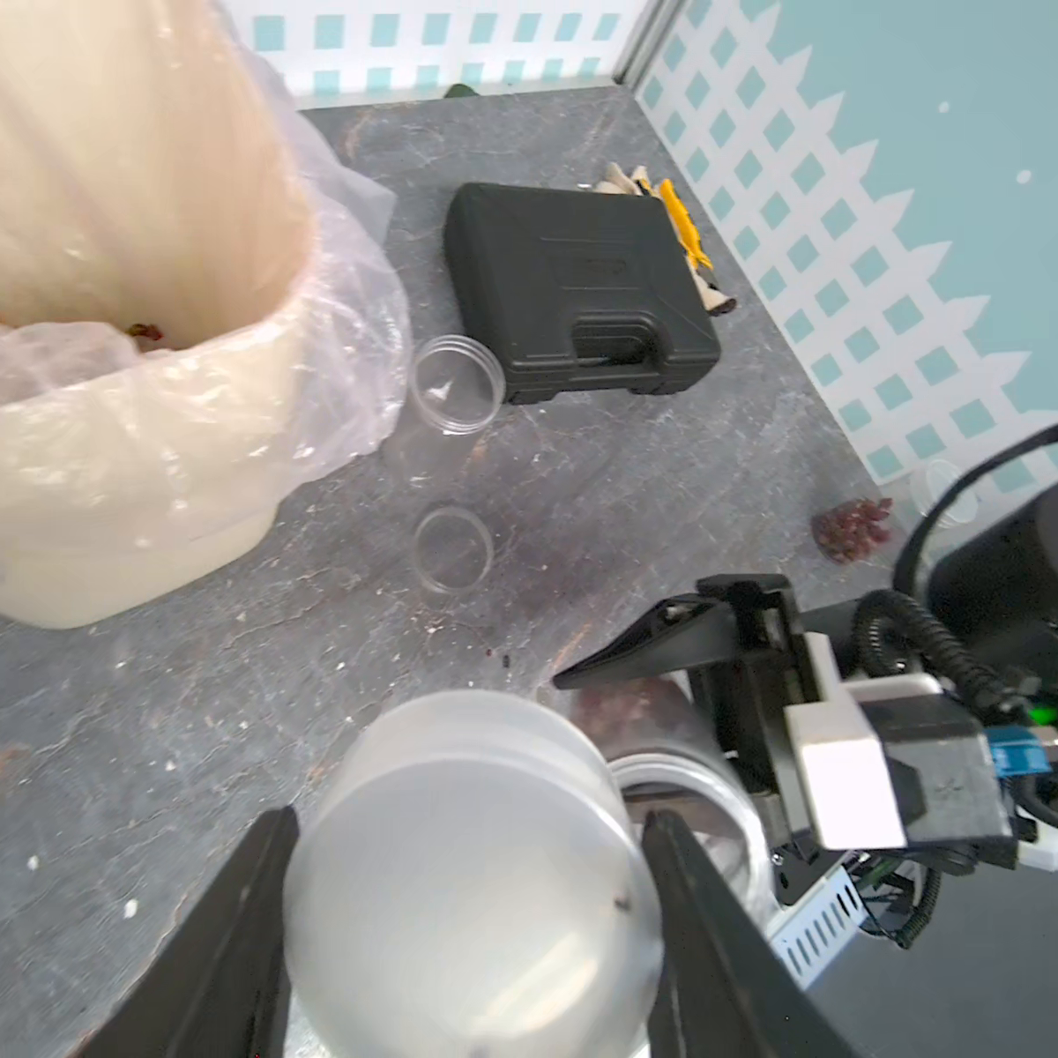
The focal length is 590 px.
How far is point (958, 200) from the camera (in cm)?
55.5
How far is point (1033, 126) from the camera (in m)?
0.50
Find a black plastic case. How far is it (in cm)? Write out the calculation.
Position in the image: (577, 295)
Edges: (575, 191), (588, 389)
Span in the image = sqrt((588 - 575)**2 + (389 - 191)**2) = 198 px
Real span ~ 18.7 cm
Distance = focal length * real span / span in the image = 590 * 18.7 / 198 = 55.7 cm
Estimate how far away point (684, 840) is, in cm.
8.4
